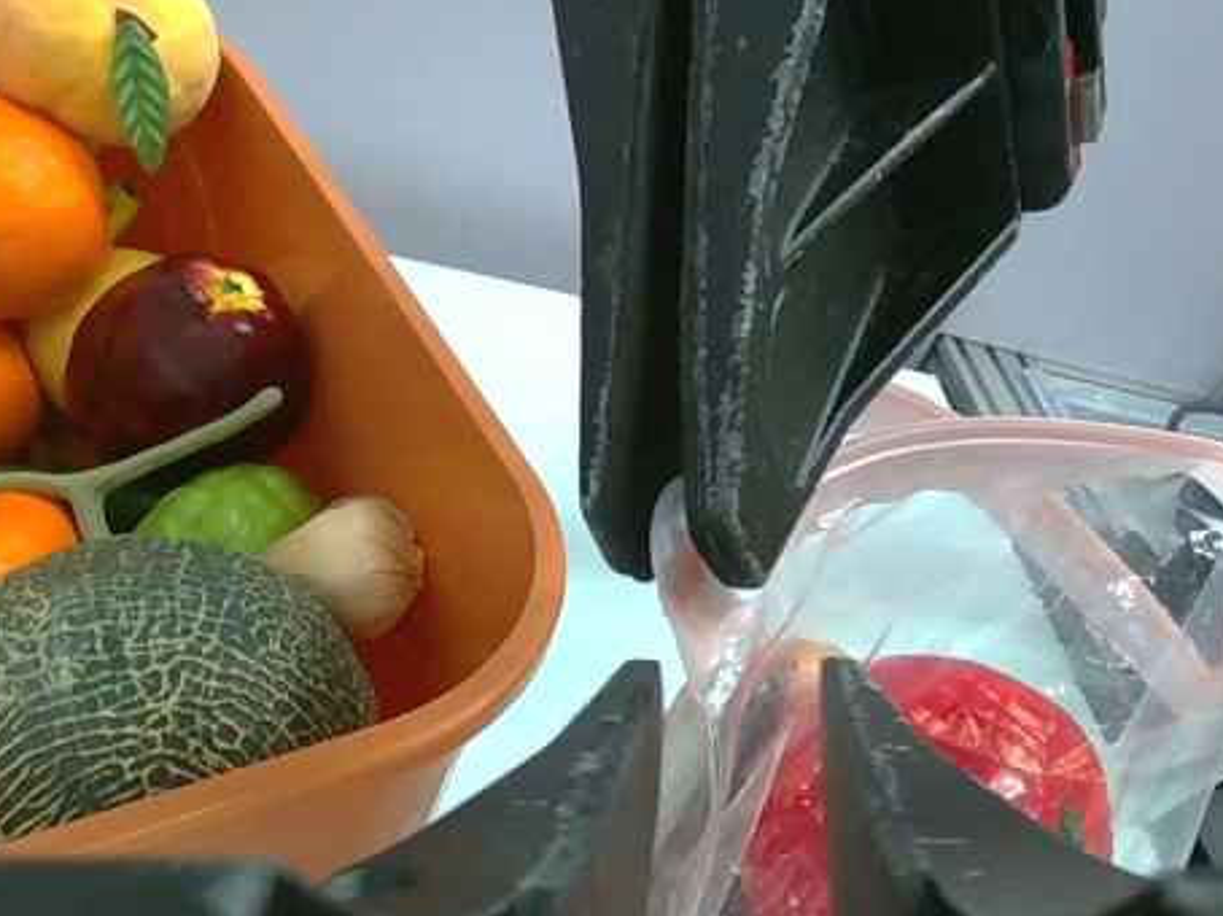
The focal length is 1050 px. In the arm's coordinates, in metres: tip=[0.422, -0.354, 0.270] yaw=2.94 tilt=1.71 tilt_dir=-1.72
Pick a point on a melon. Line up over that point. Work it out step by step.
Melon: pixel (122, 688)
Going straight down, the gripper lands at: (722, 670)
Error right in the image ≈ -0.109 m
Error up in the image ≈ 0.058 m
Image right, in the arm's axes = (cos(yaw), sin(yaw)) = (cos(2.94), sin(2.94)) = (-0.980, 0.200)
Image up, in the arm's axes = (-sin(yaw), cos(yaw)) = (-0.200, -0.980)
Move = error right * image right + error up * image up = -0.109 * (-0.980, 0.200) + 0.058 * (-0.200, -0.980) = (0.095, -0.079) m
New position = tip + move = (0.422, -0.354) + (0.095, -0.079) = (0.517, -0.433) m
Distance to move = sqrt(0.095^2 + (-0.079)^2) = 0.124 m
Lined up to begin with (within 0.02 m)? 0.124 >= 0.02, so no
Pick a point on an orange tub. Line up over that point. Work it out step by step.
Orange tub: pixel (486, 526)
Going straight down, the gripper lands at: (722, 670)
Error right in the image ≈ -0.039 m
Error up in the image ≈ 0.135 m
Image right, in the arm's axes = (cos(yaw), sin(yaw)) = (cos(2.94), sin(2.94)) = (-0.980, 0.200)
Image up, in the arm's axes = (-sin(yaw), cos(yaw)) = (-0.200, -0.980)
Move = error right * image right + error up * image up = -0.039 * (-0.980, 0.200) + 0.135 * (-0.200, -0.980) = (0.011, -0.140) m
New position = tip + move = (0.422, -0.354) + (0.011, -0.140) = (0.433, -0.494) m
Distance to move = sqrt(0.011^2 + (-0.140)^2) = 0.140 m
Lined up to begin with (within 0.02 m)? 0.140 >= 0.02, so no
